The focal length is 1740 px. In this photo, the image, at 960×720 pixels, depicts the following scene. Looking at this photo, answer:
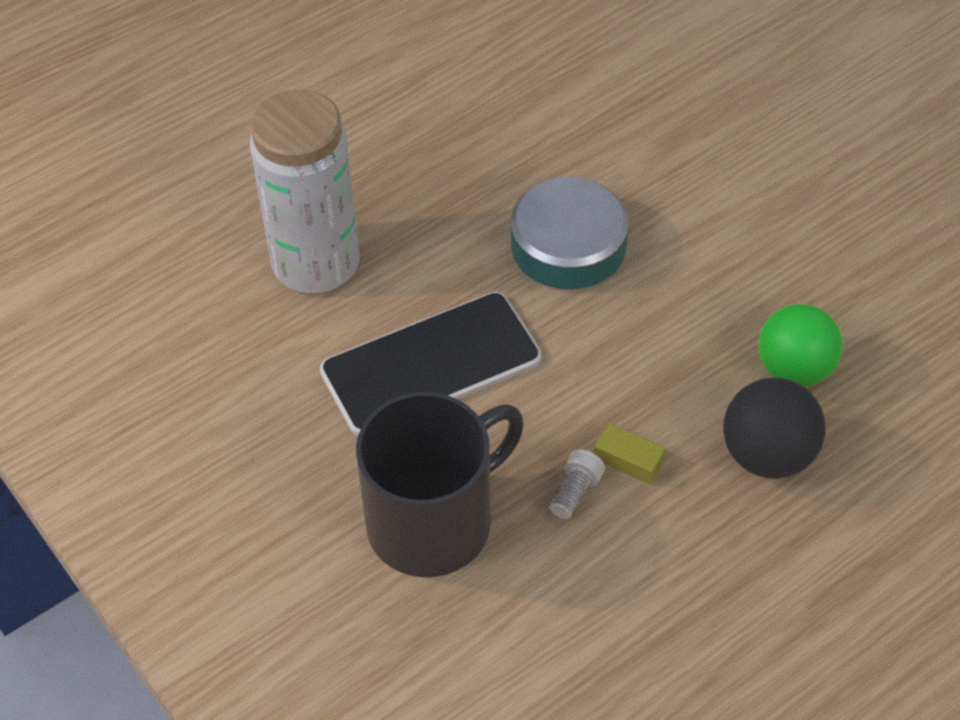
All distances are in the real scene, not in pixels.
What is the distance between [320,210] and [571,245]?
183mm

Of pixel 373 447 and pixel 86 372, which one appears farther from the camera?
pixel 86 372

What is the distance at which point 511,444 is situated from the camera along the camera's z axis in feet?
3.730

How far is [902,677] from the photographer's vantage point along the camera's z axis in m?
1.075

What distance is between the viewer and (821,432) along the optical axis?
3.693 feet

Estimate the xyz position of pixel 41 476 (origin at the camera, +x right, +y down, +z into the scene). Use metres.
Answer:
(-0.295, 0.078, 1.170)

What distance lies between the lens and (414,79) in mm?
1383

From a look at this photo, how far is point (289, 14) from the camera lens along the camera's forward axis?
1.429 m

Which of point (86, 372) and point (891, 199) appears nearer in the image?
point (86, 372)

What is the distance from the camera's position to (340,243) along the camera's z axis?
1.220 m

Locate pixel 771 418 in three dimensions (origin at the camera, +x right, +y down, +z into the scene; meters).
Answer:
(0.187, 0.037, 1.113)

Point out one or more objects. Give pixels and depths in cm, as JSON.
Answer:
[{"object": "block", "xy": [630, 453], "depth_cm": 115.4}, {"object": "can", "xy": [569, 233], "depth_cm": 124.2}]

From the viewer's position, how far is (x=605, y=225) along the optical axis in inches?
49.06

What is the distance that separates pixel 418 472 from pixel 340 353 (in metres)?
0.111

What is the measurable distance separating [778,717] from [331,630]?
0.283 metres

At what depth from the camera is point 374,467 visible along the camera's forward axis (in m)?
1.123

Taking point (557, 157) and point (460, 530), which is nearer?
point (460, 530)

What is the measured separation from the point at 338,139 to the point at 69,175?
0.281 metres
